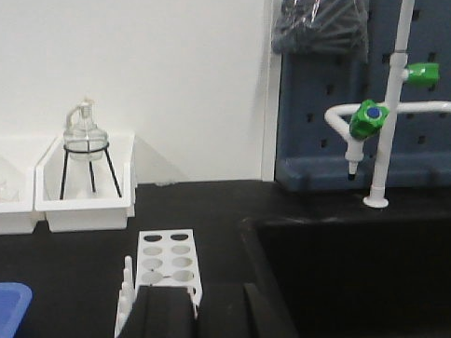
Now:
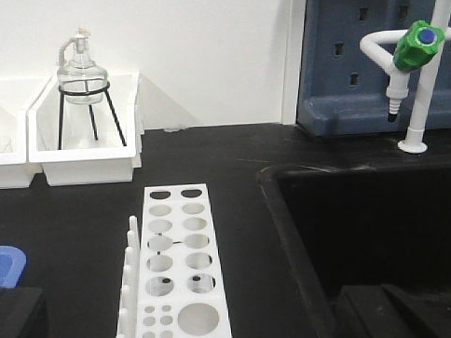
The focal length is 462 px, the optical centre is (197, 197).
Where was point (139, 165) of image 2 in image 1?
[132, 214]
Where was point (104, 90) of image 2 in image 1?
[104, 149]
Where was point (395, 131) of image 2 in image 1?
[361, 188]
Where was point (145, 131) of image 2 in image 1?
[139, 185]
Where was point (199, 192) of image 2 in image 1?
[186, 236]
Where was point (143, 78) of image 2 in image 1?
[139, 139]
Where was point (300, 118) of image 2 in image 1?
[277, 176]
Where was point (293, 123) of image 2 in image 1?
[271, 180]
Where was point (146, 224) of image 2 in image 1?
[140, 262]
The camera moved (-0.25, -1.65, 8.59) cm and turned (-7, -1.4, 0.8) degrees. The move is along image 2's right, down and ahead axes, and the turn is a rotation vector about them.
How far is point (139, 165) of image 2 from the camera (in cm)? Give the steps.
Same point in image 1: (132, 214)
Lens distortion: small
Corrected for the turn = (132, 214) rotated by (7, 1.4, -0.8) degrees = (143, 158)
Disparity in y = 158 - 165 = -7 px, too small to triangulate
Estimated depth ≈ 75.4 cm
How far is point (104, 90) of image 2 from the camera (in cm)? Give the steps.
Same point in image 1: (104, 149)
Lens distortion: small
Corrected for the turn = (104, 149) rotated by (7, 1.4, -0.8) degrees = (113, 93)
Disparity in x = 113 - 104 = 9 px, too small to triangulate
Estimated depth ≈ 71.8 cm
